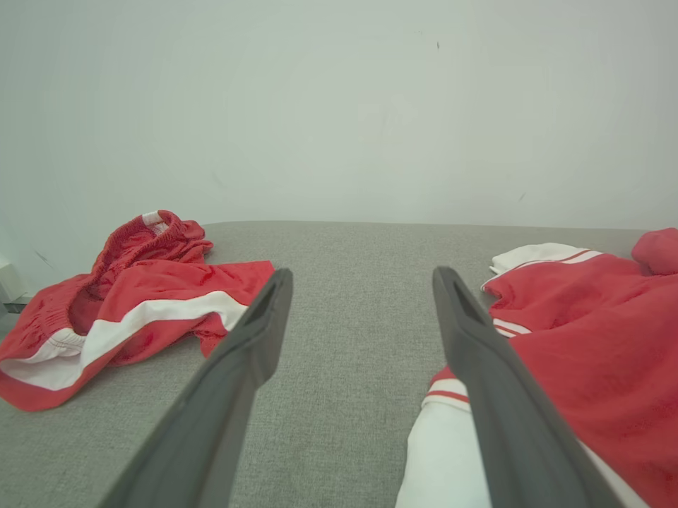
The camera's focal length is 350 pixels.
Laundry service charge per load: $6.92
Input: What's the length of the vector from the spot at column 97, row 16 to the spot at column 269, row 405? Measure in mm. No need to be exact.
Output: Roughly 714 millimeters.
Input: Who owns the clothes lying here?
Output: The photo doesn't show who owns them, so I can't tell.
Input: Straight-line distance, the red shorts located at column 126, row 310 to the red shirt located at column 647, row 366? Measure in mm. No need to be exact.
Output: Roughly 377 millimeters.
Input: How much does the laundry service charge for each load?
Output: $6.92 per load
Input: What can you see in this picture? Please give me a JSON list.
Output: ["red and white garment on the left", "red and white garment on the right", "grey fabric-like surface", "pale wall", "two dark grey gripper fingers"]
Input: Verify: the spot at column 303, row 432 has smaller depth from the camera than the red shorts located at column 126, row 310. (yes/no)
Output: Yes.
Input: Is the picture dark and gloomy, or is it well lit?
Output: Well lit, with soft, even light
